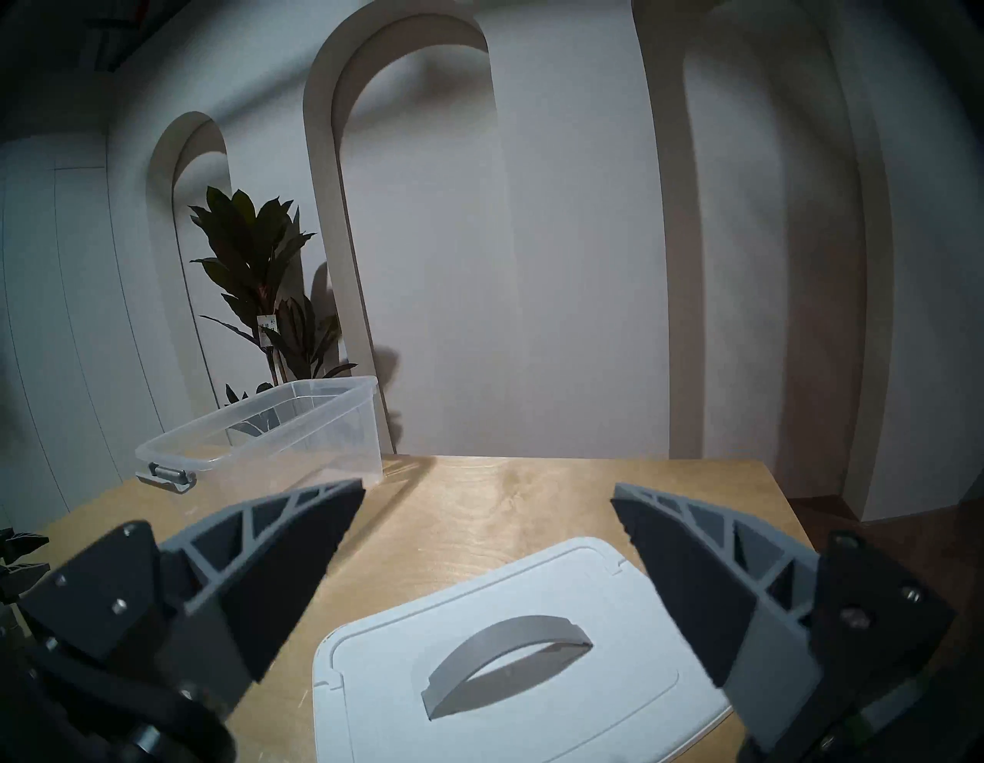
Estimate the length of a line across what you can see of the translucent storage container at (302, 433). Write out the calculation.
True size: about 29.7 cm
Edge pixels: (141, 463), (376, 427)
Size in pixels = sqrt((376 - 141)^2 + (463 - 427)^2) = 238 px
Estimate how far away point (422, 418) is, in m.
1.835
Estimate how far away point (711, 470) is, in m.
0.471
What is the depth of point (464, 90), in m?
1.342
